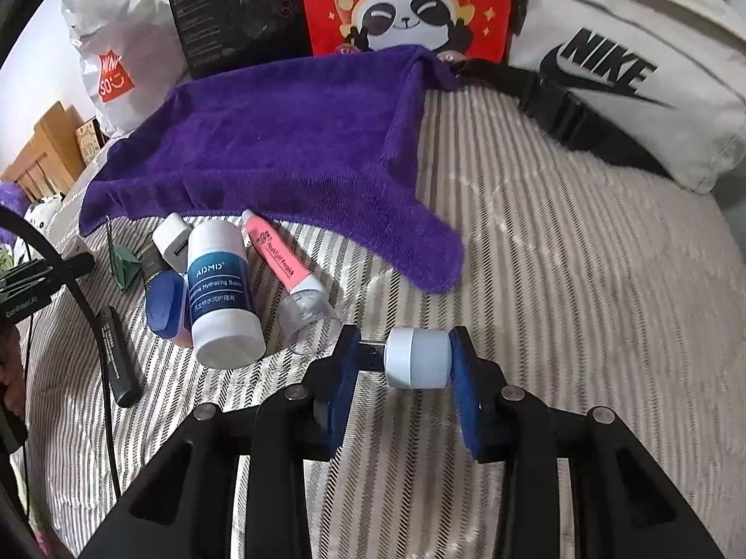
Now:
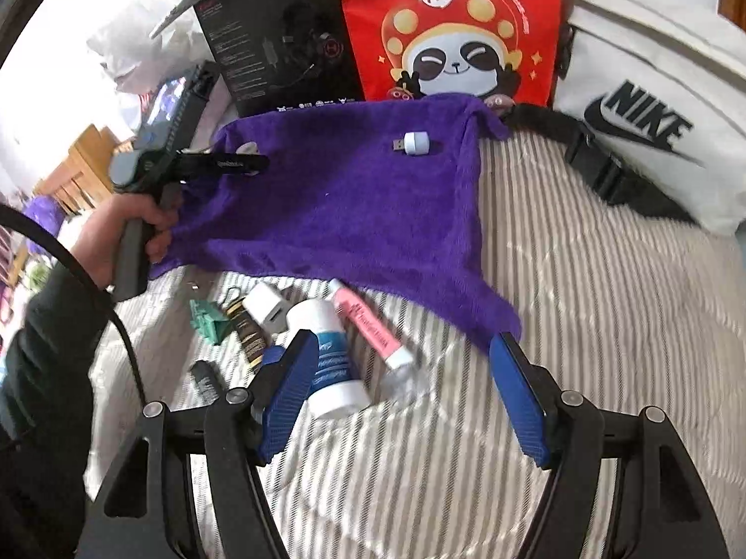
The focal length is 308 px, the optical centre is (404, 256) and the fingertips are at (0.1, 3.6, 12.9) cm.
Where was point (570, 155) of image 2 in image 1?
[524, 104]
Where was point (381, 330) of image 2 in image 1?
[290, 258]
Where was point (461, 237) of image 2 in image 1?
[389, 147]
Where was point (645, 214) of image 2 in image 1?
[611, 162]
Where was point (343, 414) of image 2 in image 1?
[229, 356]
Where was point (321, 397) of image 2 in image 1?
[200, 328]
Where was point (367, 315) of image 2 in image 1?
[276, 242]
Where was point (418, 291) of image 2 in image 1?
[336, 213]
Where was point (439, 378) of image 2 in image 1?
[358, 319]
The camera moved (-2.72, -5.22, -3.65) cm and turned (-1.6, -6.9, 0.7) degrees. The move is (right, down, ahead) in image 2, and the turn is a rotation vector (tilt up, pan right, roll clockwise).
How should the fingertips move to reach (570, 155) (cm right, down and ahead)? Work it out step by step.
Same point in image 1: (524, 104)
Lens distortion: too large to triangulate
Estimated depth ≈ 26.7 cm
Right of the camera ≈ 16.8 cm
Down from the camera ≈ -10.2 cm
From the fingertips = (right, down, depth) - fingertips = (16.8, -10.2, 26.7) - (0.1, 3.6, 12.9) = (16.7, -13.8, 13.8) cm
Between the fingers? no
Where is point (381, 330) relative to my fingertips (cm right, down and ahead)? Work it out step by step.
Same point in image 1: (290, 258)
Lens distortion: small
Without the rotation = (290, 258) rotated by (1.6, 6.9, -0.7) degrees = (331, 251)
Shift in y = 251 - 330 = -79 px
Pixels from centre = 251 - 256 = -5 px
Depth = (focal length * move down - pixels from centre * move ahead) / shift = (308 * (-5.22) - (-5) * (-3.65)) / (-79) = (-1607.76 - 18.25) / (-79) = -1626.01 / (-79) = 20.6 cm
Right of the camera ≈ -1.6 cm
Down from the camera ≈ 5.1 cm
From the fingertips = (right, down, depth) - fingertips = (-1.6, 5.1, 20.6) - (0.1, 3.6, 12.9) = (-1.7, 1.5, 7.7) cm
Between the fingers? no
